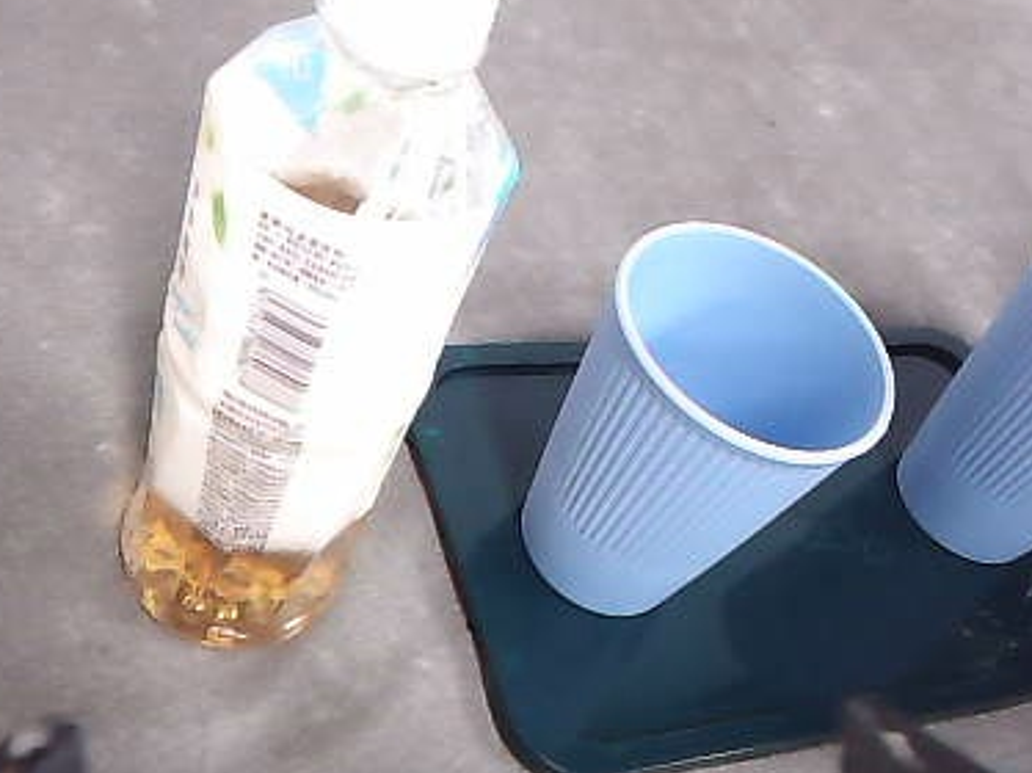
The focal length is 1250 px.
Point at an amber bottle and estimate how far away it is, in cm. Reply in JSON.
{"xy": [313, 346], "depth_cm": 25.4}
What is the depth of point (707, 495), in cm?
33.1
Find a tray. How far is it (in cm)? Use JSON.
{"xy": [776, 661], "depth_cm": 40.7}
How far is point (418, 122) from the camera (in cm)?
23.4
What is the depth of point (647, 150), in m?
0.554
